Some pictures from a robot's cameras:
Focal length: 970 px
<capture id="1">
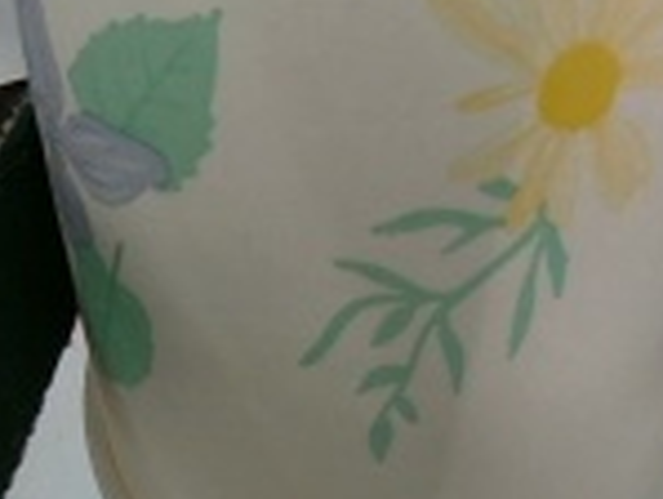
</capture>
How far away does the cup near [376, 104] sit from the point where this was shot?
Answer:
2.6 inches.
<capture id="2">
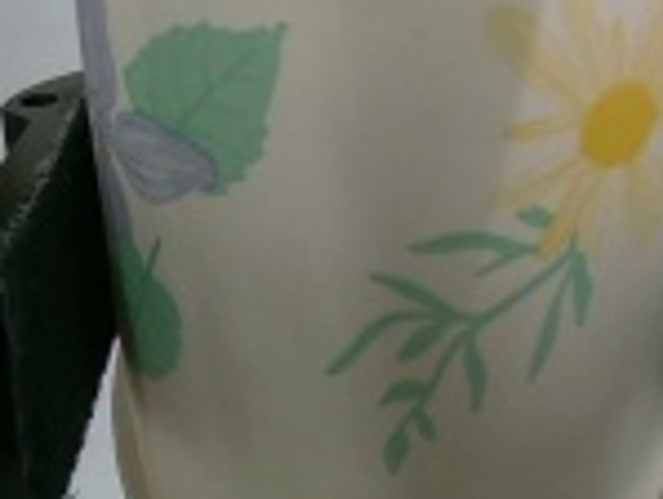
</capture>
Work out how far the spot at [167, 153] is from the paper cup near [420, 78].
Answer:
0.8 inches.
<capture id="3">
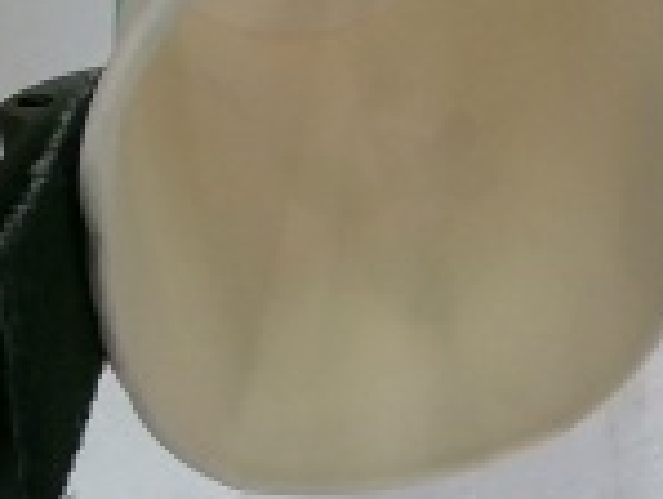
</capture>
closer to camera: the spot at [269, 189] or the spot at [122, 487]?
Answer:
The spot at [269, 189].
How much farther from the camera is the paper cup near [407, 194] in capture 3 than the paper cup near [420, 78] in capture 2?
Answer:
2.0 inches.
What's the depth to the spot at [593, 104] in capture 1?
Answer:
2.7 inches.
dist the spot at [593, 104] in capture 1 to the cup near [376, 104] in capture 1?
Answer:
0.6 inches.
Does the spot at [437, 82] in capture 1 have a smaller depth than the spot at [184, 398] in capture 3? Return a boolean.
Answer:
True
